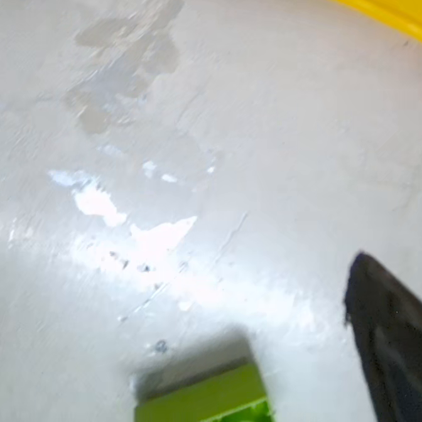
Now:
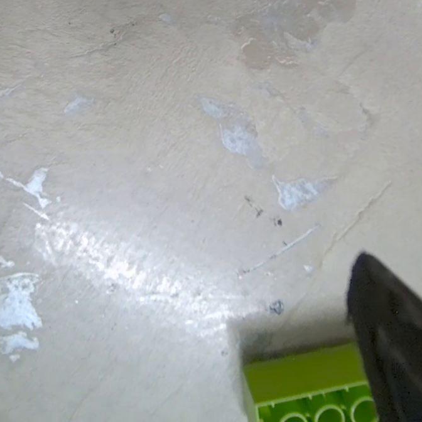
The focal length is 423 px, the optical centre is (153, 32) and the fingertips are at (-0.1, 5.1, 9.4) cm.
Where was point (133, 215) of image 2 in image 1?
[8, 288]
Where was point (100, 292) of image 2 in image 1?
out of view
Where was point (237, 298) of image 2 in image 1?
[121, 345]
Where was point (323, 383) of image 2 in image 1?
[220, 407]
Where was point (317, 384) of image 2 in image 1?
[215, 409]
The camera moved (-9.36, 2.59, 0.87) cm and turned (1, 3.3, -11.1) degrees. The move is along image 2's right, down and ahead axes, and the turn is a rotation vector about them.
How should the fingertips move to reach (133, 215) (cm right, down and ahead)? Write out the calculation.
Match in image 1: (8, 288)
Lens distortion: small
Corrected for the turn = (8, 288) rotated by (-1, -3.3, 11.1) degrees = (-71, 268)
Shift in x = -71 - 133 = -204 px
Pixels from centre = -71 - 153 = -224 px
Depth = (focal length · move right - pixels from centre · move ahead) / shift = (423 · (-9.36) - (-224) · 0.87) / (-204) = (-3959.28 - (-194.88)) / (-204) = -3764.4 / (-204) = 18.5 cm
Right of the camera ≈ -0.9 cm
Down from the camera ≈ 7.5 cm
Offset = (right, down, depth) - fingertips = (-0.9, 7.5, 18.5) - (-0.1, 5.1, 9.4) = (-0.8, 2.4, 9.1) cm
If I closed now, would that point be between the fingertips? no
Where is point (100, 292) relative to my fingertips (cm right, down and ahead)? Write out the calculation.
Match in image 1: out of view, so can't triangulate
Estimated depth ≈ 18.8 cm
Right of the camera ≈ -2.3 cm
Down from the camera ≈ 10.8 cm
Offset = (right, down, depth) - fingertips = (-2.3, 10.8, 18.8) - (-0.1, 5.1, 9.4) = (-2.2, 5.7, 9.4) cm
If I closed now, would that point be between the fingertips? no
